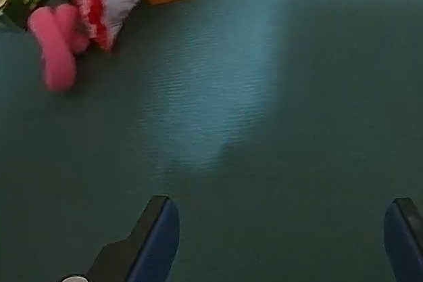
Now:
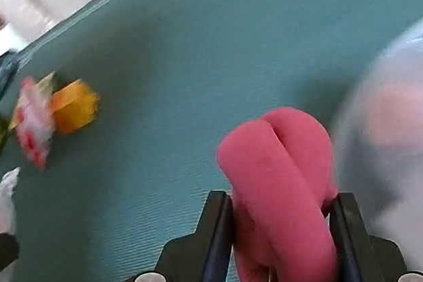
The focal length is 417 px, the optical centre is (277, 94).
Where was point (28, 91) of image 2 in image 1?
out of view
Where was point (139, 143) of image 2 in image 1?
[301, 50]
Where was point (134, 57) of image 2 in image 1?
out of view
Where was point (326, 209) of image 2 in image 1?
on the gripper
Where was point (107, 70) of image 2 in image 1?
out of view
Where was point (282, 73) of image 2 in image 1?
out of view
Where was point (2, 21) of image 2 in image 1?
out of view
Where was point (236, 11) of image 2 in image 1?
out of view
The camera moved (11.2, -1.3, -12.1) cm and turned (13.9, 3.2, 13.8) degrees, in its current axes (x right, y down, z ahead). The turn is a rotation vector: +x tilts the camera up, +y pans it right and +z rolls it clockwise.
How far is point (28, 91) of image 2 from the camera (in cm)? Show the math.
Same point in image 1: out of view, so can't triangulate
Depth ≈ 34.3 cm
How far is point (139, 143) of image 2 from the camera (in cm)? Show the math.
Same point in image 1: (301, 50)
Lens distortion: too large to triangulate
Depth ≈ 32.1 cm
